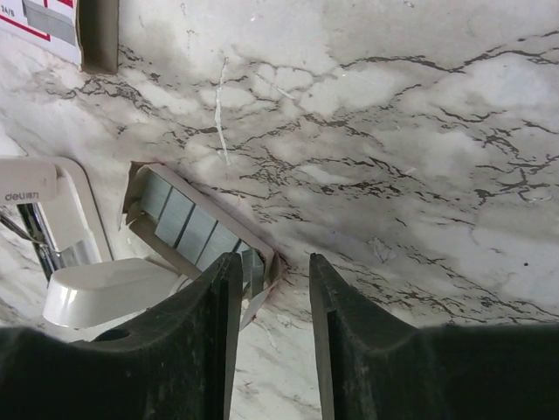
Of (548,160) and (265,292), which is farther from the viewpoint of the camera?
(265,292)

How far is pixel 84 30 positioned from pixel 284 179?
3.76 inches

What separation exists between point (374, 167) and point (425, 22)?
0.157ft

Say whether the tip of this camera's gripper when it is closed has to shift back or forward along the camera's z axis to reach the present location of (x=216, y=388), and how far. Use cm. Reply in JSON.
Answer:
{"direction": "back", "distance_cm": 6.1}

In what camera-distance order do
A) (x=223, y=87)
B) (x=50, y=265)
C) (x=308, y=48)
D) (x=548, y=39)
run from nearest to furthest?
(x=548, y=39) → (x=308, y=48) → (x=223, y=87) → (x=50, y=265)

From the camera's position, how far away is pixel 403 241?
0.467 ft

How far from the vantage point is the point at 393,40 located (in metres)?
0.115

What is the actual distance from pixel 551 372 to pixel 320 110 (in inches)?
4.52

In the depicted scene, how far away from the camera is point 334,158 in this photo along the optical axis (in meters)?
0.140

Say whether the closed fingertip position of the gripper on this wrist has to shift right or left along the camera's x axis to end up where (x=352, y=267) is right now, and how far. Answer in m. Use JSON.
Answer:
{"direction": "right", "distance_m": 0.032}

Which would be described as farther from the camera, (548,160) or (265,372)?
(265,372)

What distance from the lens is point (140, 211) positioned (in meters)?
0.192

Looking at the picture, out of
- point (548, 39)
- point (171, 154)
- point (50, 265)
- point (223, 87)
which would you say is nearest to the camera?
point (548, 39)

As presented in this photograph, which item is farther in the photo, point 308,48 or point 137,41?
point 137,41

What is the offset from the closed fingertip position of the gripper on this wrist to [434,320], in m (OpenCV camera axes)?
(0.065, 0.025, 0.003)

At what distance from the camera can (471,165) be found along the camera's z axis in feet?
0.395

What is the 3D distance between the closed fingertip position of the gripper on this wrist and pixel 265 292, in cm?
3.2

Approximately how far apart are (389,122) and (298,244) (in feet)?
0.215

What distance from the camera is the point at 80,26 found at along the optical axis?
0.471 ft

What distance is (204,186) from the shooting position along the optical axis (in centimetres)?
17.5

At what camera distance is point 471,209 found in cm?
12.6

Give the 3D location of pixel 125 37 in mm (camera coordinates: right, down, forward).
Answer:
(-63, -71, 157)

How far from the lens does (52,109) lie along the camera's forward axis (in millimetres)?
196

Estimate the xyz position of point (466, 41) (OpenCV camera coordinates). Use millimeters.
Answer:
(54, -48, 106)

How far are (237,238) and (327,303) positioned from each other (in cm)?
8.5

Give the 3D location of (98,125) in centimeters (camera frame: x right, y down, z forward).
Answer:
(-8.9, -4.1, 18.7)

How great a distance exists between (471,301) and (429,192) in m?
0.047
